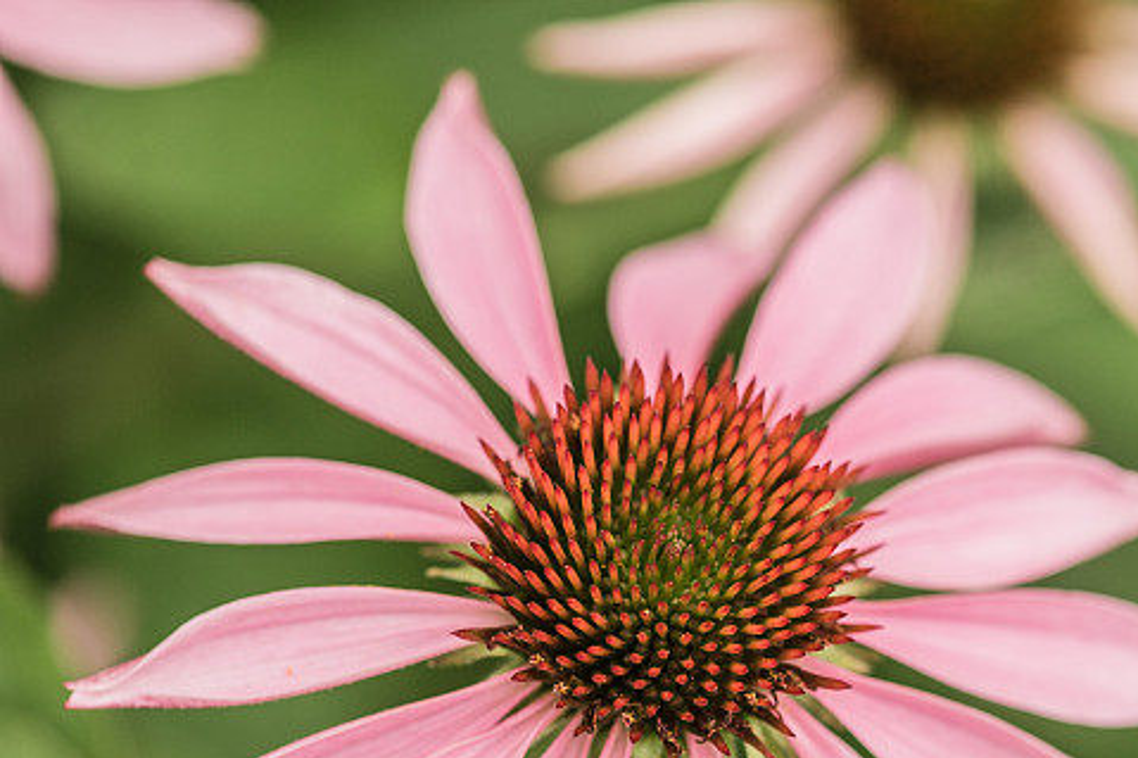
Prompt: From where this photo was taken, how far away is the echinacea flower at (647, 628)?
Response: 0.247 meters

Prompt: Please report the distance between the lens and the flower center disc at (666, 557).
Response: 0.253 meters

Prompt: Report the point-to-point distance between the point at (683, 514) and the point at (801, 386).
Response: 0.018 meters

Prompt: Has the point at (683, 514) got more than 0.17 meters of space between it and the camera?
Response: yes

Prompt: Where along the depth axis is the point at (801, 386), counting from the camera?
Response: 0.262 meters

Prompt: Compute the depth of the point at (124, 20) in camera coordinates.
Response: 0.273 meters

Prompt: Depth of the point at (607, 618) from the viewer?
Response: 0.244 meters

